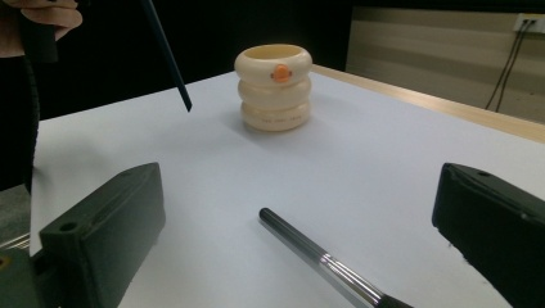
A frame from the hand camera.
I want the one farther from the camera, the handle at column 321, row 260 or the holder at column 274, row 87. It's the holder.
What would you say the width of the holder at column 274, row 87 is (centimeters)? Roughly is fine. roughly 10 cm
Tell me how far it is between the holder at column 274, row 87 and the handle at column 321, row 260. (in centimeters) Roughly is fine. I get 22 cm.
